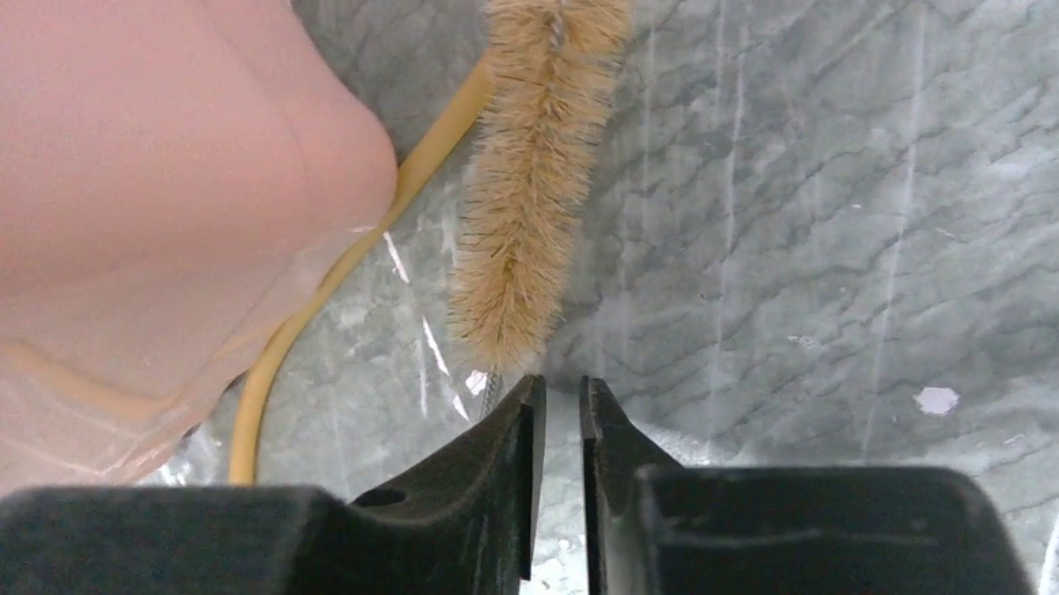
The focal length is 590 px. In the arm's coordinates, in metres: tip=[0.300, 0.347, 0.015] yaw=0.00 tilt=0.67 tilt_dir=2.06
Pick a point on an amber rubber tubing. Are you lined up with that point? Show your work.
Amber rubber tubing: at (445, 134)
Where the gripper would land if lowered straight down: (572, 387)
Offset right in the picture ≈ -0.032 m
Offset up in the picture ≈ 0.064 m
Picture right, in the arm's axes = (cos(yaw), sin(yaw)) = (cos(0.00), sin(0.00)) = (1.000, 0.000)
Picture up, in the arm's axes = (-sin(yaw), cos(yaw)) = (0.000, 1.000)
Move = offset right × picture right + offset up × picture up = -0.032 × (1.000, 0.000) + 0.064 × (0.000, 1.000) = (-0.032, 0.064) m
Goal = tip + move = (0.300, 0.347) + (-0.032, 0.064) = (0.268, 0.411) m
Length of the move = √((-0.032)² + 0.064²) = 0.072 m
Lined up (within 0.02 m)? 0.072 ≥ 0.02, so no
